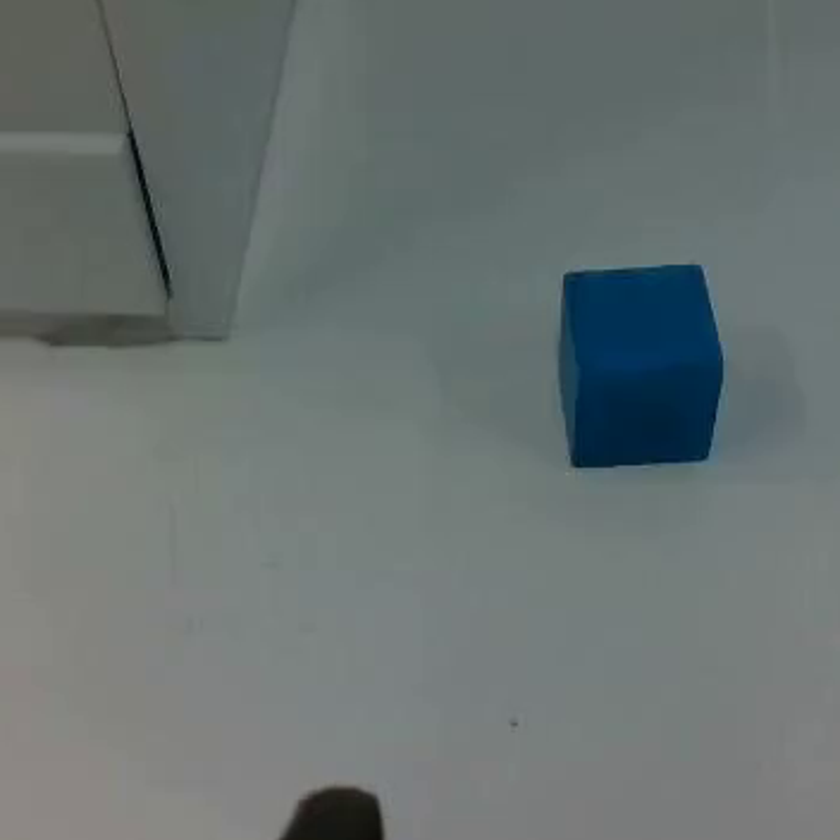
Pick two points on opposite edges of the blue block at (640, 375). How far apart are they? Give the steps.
True size ~ 6.9 cm
Opposite edges: (635, 269), (646, 466)
Size in the image = sqrt((646 - 635)**2 + (466 - 269)**2) = 197 px
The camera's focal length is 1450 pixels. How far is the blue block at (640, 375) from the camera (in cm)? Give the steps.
Depth = focal length * true size / size in the image = 1450 * 6.9 / 197 = 50.8 cm
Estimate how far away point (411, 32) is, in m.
0.69
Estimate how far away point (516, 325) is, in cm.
56.2
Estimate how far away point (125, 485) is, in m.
0.52
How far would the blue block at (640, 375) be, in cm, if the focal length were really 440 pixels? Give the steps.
Depth = focal length * true size / size in the image = 440 * 6.9 / 197 = 15.4 cm
